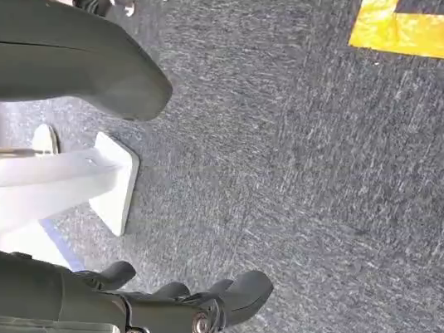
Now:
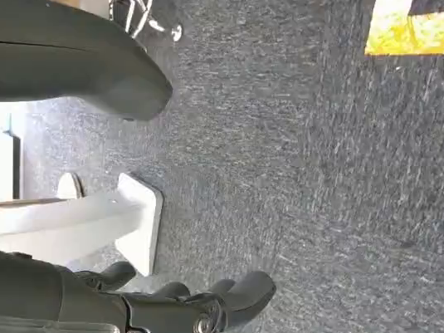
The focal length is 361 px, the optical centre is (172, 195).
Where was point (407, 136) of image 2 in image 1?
[375, 132]
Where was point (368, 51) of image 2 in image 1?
[351, 41]
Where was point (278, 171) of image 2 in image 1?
[253, 149]
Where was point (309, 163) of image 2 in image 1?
[283, 145]
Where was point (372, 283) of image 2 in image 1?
[325, 263]
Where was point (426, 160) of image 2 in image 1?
[389, 157]
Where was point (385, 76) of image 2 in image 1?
[364, 70]
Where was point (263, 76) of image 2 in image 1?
[249, 52]
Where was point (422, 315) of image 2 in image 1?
[364, 295]
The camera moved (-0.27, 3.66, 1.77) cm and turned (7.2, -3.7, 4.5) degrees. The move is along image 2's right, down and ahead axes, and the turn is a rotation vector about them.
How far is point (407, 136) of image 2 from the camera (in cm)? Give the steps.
In image 1: (375, 132)
Lens distortion: small
With the camera's turn undone = (375, 132) rotated by (-7.2, 3.7, -4.5) degrees = (399, 159)
Parallax in y = 159 - 136 = 23 px
Pixels from centre = 159 - 195 = -36 px
Depth = (focal length * move down - pixels from centre * move ahead) / parallax = (361 * 3.66 - (-36) * 1.77) / 23 = (1321.26 - (-63.72)) / 23 = 1384.98 / 23 = 60.2 cm
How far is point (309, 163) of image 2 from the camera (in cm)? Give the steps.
In image 1: (283, 145)
Lens distortion: small
With the camera's turn undone = (283, 145) rotated by (-7.2, 3.7, -4.5) degrees = (305, 181)
Parallax in y = 181 - 163 = 18 px
Pixels from centre = 181 - 195 = -14 px
Depth = (focal length * move down - pixels from centre * move ahead) / parallax = (361 * 3.66 - (-14) * 1.77) / 18 = (1321.26 - (-24.78)) / 18 = 1346.04 / 18 = 74.8 cm
